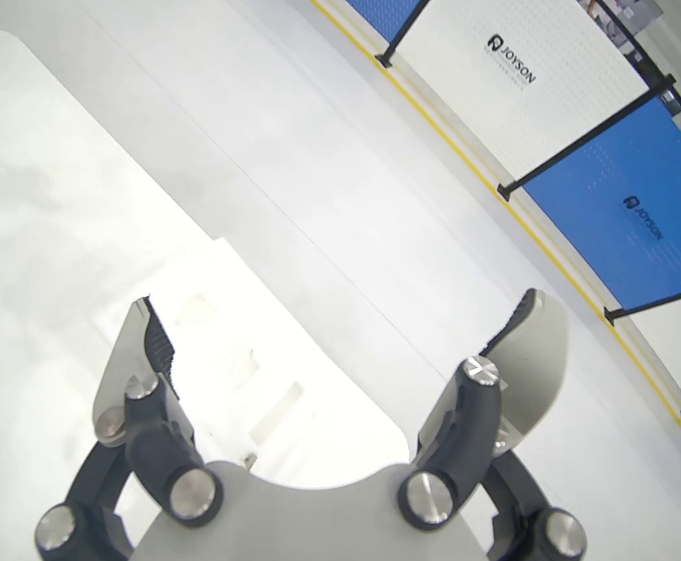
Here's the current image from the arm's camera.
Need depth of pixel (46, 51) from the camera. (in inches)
42 inches.
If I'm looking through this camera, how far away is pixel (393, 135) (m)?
2.11 metres.
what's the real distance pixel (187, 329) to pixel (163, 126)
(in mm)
1198 millimetres.
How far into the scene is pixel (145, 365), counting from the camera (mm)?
94 millimetres.
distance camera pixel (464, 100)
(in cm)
237 centimetres.
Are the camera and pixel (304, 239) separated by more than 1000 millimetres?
Yes.
